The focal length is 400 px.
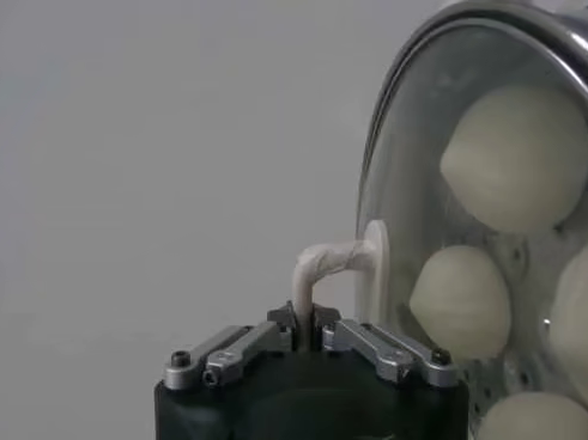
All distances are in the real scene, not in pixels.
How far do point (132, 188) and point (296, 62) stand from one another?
25.8 centimetres

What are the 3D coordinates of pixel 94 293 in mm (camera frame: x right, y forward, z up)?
(-248, 476, -91)

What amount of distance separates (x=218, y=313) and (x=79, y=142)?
0.272 m

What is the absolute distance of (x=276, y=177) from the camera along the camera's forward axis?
0.499 metres

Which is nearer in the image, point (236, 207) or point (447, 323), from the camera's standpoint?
point (447, 323)

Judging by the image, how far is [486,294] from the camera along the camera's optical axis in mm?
252

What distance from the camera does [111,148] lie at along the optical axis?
47.4cm

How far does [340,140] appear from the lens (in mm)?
506

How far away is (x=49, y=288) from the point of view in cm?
46.8

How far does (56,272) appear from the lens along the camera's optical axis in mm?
468

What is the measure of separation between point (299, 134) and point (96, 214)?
0.890 ft

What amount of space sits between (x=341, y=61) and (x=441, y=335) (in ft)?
1.203

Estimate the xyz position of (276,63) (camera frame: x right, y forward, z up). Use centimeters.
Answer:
(-2.3, 49.5, 19.6)

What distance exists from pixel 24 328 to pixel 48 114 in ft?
0.861

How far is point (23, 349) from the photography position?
0.465 meters

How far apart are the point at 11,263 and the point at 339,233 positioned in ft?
1.329

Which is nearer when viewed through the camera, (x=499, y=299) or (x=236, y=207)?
(x=499, y=299)

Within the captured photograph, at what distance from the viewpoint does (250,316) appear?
50.4cm

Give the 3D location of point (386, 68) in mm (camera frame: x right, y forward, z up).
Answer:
(118, 509, 194)

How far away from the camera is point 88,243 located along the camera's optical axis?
47.3 cm
